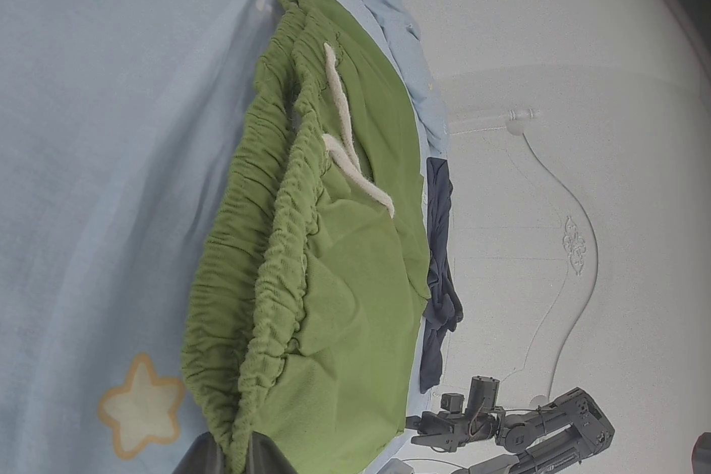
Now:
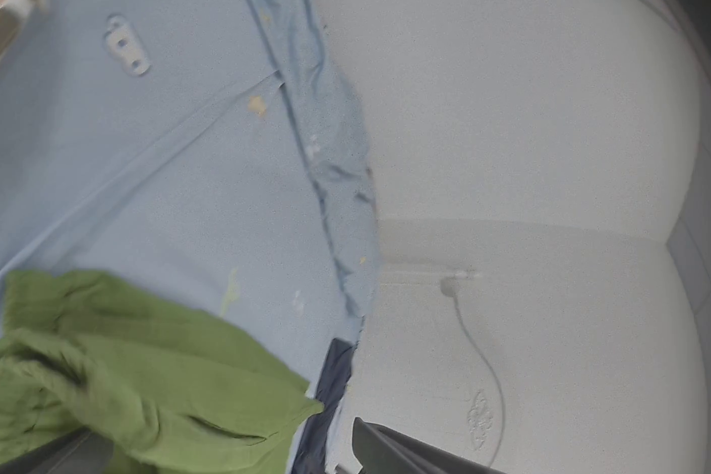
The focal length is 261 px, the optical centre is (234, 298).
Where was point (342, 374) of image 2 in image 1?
[444, 188]
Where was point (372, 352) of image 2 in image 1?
[458, 197]
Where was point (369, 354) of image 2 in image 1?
[456, 199]
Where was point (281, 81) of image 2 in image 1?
out of view
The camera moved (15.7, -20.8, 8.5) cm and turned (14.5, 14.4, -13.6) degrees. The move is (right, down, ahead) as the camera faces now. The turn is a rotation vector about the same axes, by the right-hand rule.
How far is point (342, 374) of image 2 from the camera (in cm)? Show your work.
Same point in image 1: (444, 188)
Lens distortion: too large to triangulate
Estimated depth ≈ 61.4 cm
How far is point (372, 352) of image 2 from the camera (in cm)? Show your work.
Same point in image 1: (458, 197)
Lens distortion: too large to triangulate
Estimated depth ≈ 105.9 cm
